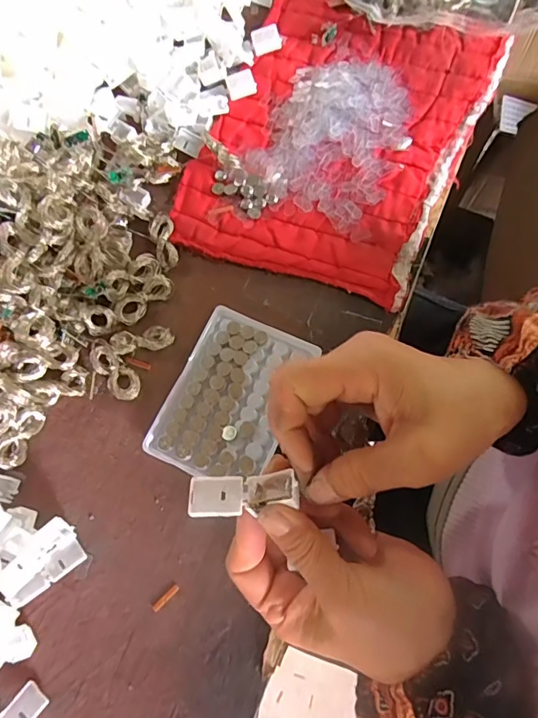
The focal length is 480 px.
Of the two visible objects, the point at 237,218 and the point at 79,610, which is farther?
the point at 237,218

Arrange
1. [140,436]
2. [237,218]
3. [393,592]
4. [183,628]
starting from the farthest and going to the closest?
1. [237,218]
2. [140,436]
3. [183,628]
4. [393,592]

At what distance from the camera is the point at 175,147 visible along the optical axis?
0.44 meters

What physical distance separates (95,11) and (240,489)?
0.45 meters

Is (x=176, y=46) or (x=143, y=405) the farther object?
(x=176, y=46)

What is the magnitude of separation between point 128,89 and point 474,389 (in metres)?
0.43

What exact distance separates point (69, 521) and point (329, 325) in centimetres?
24.9

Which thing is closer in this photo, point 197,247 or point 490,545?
point 490,545

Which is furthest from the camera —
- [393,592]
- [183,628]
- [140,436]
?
[140,436]

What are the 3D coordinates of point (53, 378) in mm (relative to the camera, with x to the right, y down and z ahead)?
(-171, 15, 380)

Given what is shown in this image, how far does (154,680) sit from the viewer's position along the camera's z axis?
32.5cm

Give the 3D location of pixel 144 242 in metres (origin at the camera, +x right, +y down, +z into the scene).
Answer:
(-0.106, -0.099, 0.408)

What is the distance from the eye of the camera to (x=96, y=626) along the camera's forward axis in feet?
1.10

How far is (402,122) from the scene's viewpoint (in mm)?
433

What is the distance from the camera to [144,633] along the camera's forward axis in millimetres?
334

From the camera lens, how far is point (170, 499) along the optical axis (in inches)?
14.15

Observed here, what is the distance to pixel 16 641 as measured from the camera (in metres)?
0.32

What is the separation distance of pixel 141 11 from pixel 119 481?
422 millimetres

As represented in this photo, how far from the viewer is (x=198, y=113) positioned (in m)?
0.44

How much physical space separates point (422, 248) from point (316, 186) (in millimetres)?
107

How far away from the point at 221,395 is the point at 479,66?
0.39 meters

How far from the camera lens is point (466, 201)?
1.14 m

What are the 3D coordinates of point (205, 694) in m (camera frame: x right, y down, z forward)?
(-0.043, 0.227, 0.323)
